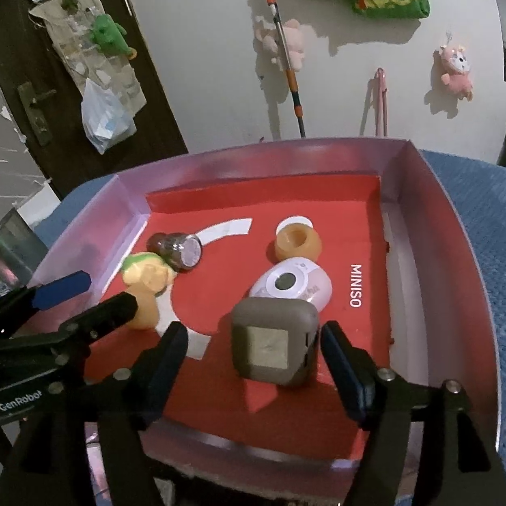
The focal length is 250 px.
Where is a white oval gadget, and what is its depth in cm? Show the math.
Position in the image: (298, 277)
Opposite edges: (264, 274), (332, 289)
Apparent size = √((332 − 264)² + (289 − 274)²) = 70 px
Real size ≈ 4.5 cm
Depth = focal length × real size ÷ apparent size = 250 × 4.5 ÷ 70 = 16.1 cm
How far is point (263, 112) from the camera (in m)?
1.065
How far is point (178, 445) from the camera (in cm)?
11.7
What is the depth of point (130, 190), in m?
0.270
